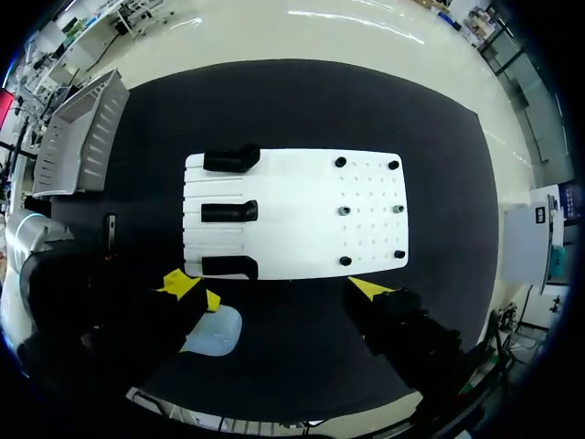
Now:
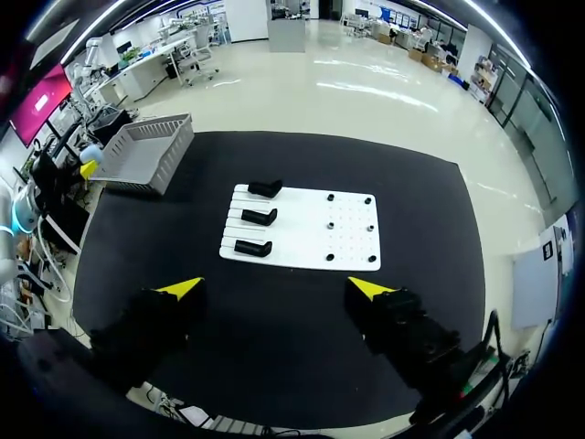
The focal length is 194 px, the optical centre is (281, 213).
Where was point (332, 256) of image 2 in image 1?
[348, 259]
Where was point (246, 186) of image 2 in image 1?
[201, 157]
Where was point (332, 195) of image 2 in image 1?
[342, 157]
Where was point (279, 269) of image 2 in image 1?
[273, 283]
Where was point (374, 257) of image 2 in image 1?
[401, 252]
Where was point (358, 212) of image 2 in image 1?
[381, 183]
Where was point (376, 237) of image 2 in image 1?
[404, 221]
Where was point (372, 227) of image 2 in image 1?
[401, 206]
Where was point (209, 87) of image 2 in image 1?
[166, 31]
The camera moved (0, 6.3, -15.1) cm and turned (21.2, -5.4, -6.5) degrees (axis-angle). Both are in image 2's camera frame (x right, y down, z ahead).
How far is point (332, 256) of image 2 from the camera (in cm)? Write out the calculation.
In image 1: (348, 259)
Lens distortion: small
With the camera's turn undone = (348, 259) rotated by (-21.2, 5.4, 6.5) degrees = (373, 362)
Disparity in y = 362 - 256 = 106 px
Pixels from centre = 362 - 213 = 149 px
Depth = (focal length · move down - pixels from centre · move ahead) / disparity = (194 · 6.3 - 149 · (-15.1)) / 106 = (1222.2 - (-2249.9)) / 106 = 3472.1 / 106 = 32.8 cm
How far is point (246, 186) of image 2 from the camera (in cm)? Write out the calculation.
In image 1: (201, 157)
Lens distortion: too large to triangulate
Depth ≈ 39.9 cm
